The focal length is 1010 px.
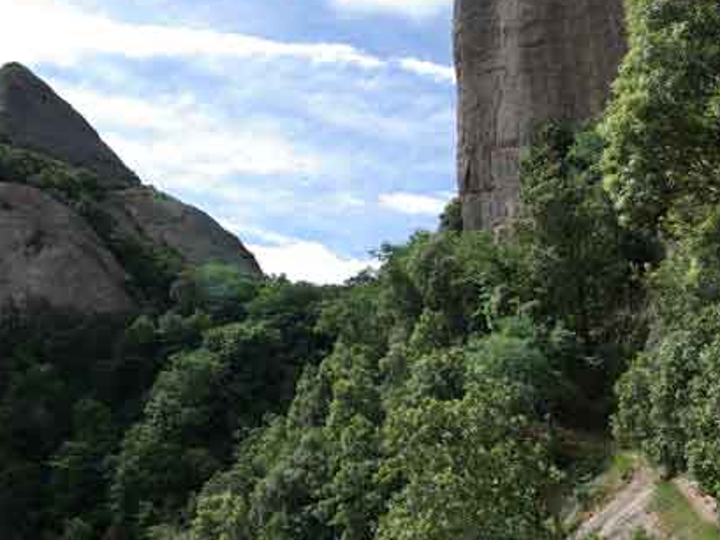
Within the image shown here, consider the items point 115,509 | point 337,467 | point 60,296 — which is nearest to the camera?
point 337,467

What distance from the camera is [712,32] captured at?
10.4m

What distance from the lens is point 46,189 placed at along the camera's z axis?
5384 cm

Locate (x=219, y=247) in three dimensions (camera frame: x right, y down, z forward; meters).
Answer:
(-9.30, -1.51, 66.39)

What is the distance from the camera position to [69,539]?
122 feet

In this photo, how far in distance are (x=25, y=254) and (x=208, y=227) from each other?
19092 millimetres

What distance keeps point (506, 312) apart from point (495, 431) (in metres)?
15.1

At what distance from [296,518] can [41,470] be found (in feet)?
71.4

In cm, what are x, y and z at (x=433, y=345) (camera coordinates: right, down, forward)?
(196, 204, 2740)

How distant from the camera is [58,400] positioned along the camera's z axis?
45.6 meters

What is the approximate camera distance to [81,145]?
69176mm

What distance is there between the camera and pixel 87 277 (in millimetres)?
50382

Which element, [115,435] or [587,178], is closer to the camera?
[587,178]

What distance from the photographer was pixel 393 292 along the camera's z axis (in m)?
31.2

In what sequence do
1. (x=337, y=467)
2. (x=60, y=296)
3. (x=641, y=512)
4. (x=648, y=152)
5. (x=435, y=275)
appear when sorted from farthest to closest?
(x=60, y=296), (x=435, y=275), (x=337, y=467), (x=641, y=512), (x=648, y=152)

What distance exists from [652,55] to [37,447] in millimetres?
39022

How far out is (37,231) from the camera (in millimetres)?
50537

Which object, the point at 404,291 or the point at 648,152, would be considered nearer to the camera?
the point at 648,152

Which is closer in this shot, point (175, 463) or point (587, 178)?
point (587, 178)

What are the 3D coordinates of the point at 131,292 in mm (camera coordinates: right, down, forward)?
(-12020, 1186, 52385)

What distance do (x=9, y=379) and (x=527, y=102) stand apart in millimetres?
27165

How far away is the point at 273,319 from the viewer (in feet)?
152

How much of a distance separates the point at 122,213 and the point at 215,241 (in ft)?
25.1
